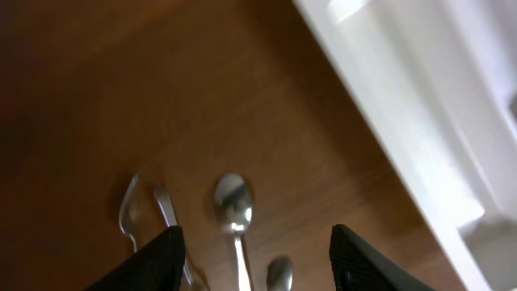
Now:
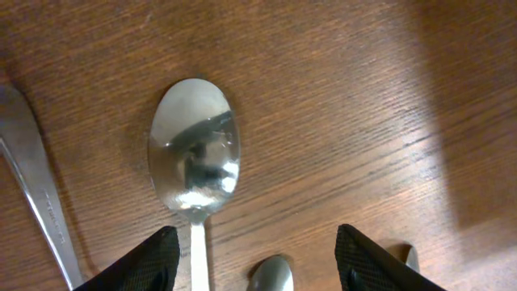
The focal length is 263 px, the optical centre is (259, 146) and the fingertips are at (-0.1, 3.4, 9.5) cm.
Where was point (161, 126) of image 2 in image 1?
[218, 195]
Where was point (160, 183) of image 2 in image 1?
[219, 221]
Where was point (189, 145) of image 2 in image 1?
[230, 202]
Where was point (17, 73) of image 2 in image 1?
[163, 180]
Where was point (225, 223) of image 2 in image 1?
[252, 239]
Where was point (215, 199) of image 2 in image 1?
[244, 226]
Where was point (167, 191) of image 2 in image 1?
[222, 224]
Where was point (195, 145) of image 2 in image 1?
[233, 202]
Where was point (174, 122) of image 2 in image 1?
[223, 194]
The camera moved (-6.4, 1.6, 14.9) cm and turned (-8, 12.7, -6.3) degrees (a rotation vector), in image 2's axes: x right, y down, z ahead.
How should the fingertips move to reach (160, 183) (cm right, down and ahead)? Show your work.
Same point in image 1: (219, 221)
Lens distortion: small
With the camera's turn undone = (219, 221) rotated by (8, -12.7, 6.3) degrees = (152, 178)
Parallax in x = 152 − 160 = -8 px, too small to triangulate
Depth by eye ≈ 12.5 cm
Right of the camera = (x − centre x) × depth / focal length = (160 − 259) × 12.5 / 263 = -4.7 cm
Down from the camera = (y − centre y) × depth / focal length = (183 − 146) × 12.5 / 263 = 1.8 cm
From the fingertips = (right, down, depth) − fingertips = (-4.7, 1.8, 12.5) − (-0.1, 3.4, 9.5) = (-4.6, -1.6, 3.0) cm
Would closing now pinch that exact spot? no
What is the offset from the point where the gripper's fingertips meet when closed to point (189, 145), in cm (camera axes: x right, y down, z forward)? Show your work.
Same point in image 1: (230, 202)
Lens distortion: small
With the camera's turn undone = (230, 202) rotated by (8, -12.7, 6.3) degrees = (165, 159)
Parallax in x = 165 − 189 = -24 px
Pixels from centre = 165 − 259 = -94 px
Depth = (focal length × move right − pixels from centre × move ahead) / parallax = (263 × (-6.4) − (-94) × 14.9) / (-24) = (-1683.2 − (-1400.6)) / (-24) = -282.6 / (-24) = 11.8 cm
Right of the camera = (x − centre x) × depth / focal length = (189 − 259) × 11.8 / 263 = -3.1 cm
Down from the camera = (y − centre y) × depth / focal length = (145 − 146) × 11.8 / 263 = 0.0 cm
From the fingertips = (right, down, depth) − fingertips = (-3.1, 0.0, 11.8) − (-0.1, 3.4, 9.5) = (-3.0, -3.4, 2.3) cm
Would closing now pinch that exact spot? no
